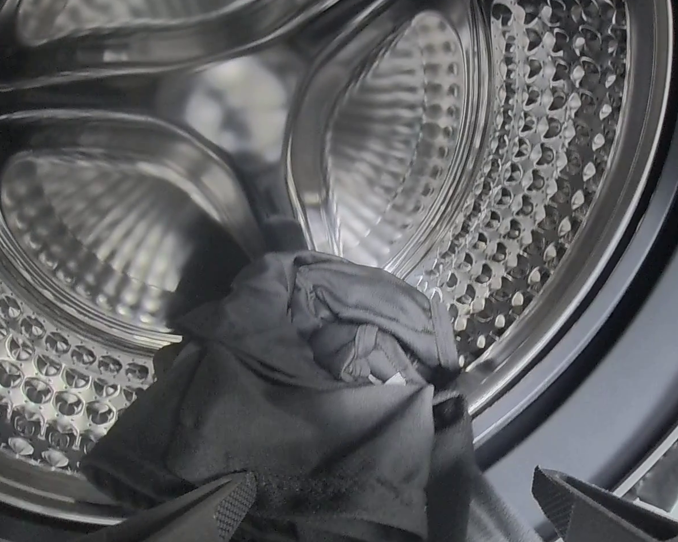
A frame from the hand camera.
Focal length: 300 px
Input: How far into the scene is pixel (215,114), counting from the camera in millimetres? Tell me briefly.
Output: Pixel (215,114) lies at roughly 221 mm from the camera.
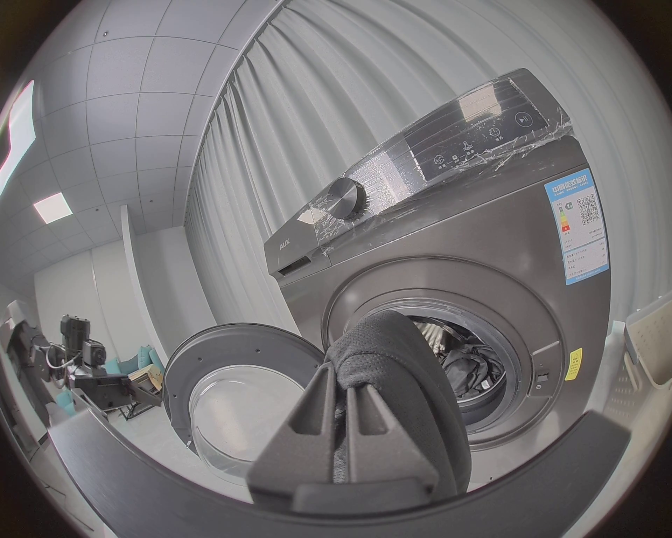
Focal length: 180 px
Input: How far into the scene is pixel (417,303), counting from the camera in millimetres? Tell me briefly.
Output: Pixel (417,303) lies at roughly 244 mm from the camera.
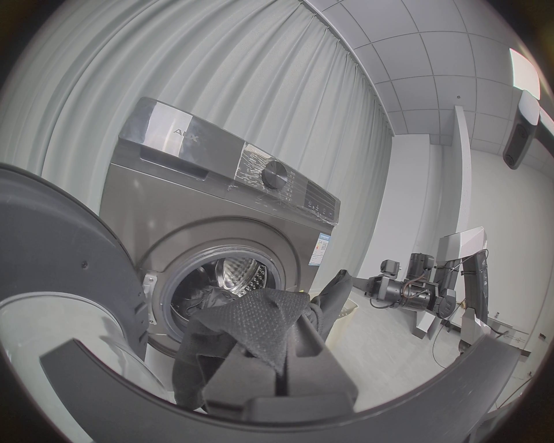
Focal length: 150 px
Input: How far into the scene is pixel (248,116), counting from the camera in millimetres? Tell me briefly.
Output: Pixel (248,116) lies at roughly 747 mm from the camera.
